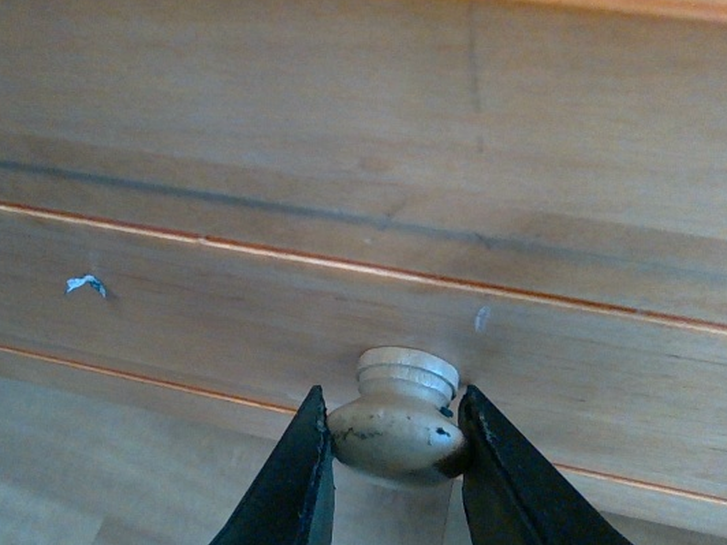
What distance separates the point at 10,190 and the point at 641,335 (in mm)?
92

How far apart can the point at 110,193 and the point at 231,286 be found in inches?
0.87

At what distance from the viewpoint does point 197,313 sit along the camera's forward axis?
0.093 meters

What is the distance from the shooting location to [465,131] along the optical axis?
2.42 inches

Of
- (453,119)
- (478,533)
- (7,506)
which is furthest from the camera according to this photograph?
(7,506)

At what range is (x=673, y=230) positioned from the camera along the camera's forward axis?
0.064 metres

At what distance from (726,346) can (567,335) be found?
20mm

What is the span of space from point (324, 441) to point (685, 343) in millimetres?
52

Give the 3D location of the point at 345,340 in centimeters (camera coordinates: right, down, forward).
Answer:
(-0.3, 1.2, 9.2)

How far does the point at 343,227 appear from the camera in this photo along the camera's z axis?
0.230ft

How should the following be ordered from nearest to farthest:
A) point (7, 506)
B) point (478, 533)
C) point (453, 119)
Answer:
point (453, 119), point (478, 533), point (7, 506)

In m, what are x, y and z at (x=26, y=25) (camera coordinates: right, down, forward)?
(-0.037, -0.027, 0.058)

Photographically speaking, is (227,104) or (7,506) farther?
(7,506)

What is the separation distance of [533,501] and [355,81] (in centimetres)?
5.6

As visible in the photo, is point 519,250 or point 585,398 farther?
point 585,398

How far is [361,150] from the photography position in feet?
0.205

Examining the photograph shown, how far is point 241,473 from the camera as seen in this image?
16.02 inches

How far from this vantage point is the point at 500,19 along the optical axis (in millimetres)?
53

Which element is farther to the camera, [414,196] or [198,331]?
[198,331]

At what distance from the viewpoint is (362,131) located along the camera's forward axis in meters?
0.062

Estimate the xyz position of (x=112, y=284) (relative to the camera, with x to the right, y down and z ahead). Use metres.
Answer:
(-0.043, 0.002, 0.091)

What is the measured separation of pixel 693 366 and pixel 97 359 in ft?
0.402

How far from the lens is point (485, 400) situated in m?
0.089
